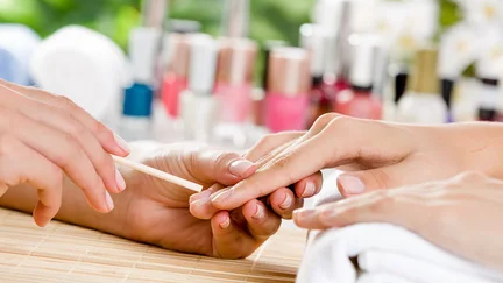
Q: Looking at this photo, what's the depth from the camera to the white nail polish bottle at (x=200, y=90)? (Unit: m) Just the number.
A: 1.17
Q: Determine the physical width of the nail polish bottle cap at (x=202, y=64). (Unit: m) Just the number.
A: 0.02
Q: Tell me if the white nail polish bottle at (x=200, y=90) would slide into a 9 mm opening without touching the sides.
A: nope
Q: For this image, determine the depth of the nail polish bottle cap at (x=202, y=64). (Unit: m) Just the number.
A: 1.16
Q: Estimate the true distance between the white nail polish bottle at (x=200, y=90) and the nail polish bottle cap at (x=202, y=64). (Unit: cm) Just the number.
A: 2
